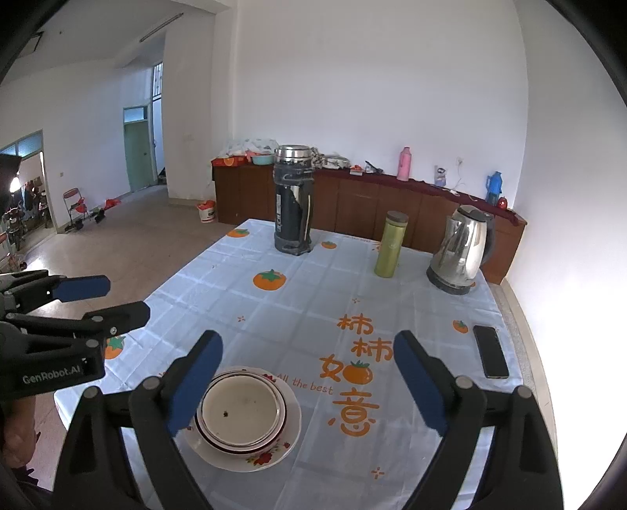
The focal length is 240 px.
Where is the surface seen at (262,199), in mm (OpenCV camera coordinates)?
(-508, -803, 2673)

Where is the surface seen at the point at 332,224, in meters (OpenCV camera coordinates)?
(0.278, -0.466, 2.540)

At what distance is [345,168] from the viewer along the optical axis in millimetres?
2426

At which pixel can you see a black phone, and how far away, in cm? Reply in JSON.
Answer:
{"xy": [490, 351], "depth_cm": 42.2}

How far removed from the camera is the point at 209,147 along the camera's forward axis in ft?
9.777

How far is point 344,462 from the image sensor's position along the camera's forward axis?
26.8 centimetres

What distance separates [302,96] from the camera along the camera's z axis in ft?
7.438

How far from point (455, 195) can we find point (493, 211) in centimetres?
45.4

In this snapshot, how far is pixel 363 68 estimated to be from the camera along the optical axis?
186.4cm

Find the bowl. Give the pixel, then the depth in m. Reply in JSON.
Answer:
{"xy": [241, 408], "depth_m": 0.303}

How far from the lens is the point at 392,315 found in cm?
54.8

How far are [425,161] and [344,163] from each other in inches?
35.48

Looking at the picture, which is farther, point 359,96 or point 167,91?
point 167,91

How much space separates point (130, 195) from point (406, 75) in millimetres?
6135

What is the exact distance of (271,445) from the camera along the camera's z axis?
245 mm

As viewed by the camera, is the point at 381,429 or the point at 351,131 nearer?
the point at 381,429

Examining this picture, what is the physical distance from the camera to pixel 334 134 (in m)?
2.403

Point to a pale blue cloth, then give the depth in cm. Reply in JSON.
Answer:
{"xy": [298, 298], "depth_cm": 59.1}

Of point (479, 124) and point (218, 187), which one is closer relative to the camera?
point (479, 124)

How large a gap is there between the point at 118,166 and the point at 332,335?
6.267 metres
